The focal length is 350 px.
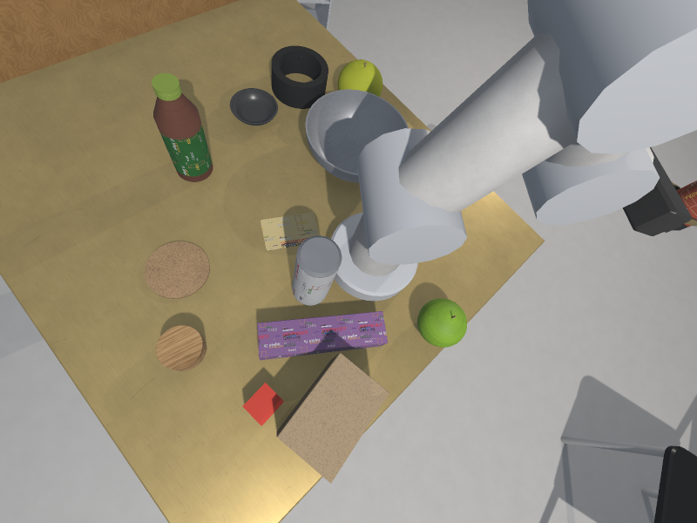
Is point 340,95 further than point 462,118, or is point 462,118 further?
point 340,95

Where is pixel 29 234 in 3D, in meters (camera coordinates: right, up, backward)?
(-0.438, 0.036, -0.484)

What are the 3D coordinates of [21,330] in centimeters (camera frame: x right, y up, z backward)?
(-115.5, -24.5, -124.5)

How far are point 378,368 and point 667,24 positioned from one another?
0.443m

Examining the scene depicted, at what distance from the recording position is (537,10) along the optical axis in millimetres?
245

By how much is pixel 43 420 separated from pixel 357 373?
4.330ft

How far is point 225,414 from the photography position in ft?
1.471

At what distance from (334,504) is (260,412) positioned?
1039mm

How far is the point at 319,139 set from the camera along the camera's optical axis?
61.2cm

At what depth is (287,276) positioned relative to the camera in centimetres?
53.1

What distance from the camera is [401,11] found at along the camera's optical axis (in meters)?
2.304

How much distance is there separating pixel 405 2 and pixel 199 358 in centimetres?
271.3

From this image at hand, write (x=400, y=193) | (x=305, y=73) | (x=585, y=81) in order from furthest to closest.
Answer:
(x=305, y=73), (x=400, y=193), (x=585, y=81)

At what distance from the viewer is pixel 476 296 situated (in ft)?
1.897

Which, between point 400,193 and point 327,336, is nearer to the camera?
point 400,193

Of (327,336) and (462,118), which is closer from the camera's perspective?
(462,118)

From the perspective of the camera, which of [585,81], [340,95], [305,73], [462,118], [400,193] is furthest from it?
[305,73]

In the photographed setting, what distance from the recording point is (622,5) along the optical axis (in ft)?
0.612

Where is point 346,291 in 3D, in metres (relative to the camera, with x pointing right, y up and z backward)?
(-0.003, -0.045, -0.533)

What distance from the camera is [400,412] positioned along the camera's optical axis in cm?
138.3

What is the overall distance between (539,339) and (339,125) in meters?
1.455

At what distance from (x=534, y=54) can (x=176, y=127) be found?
407mm

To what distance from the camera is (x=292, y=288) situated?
518mm
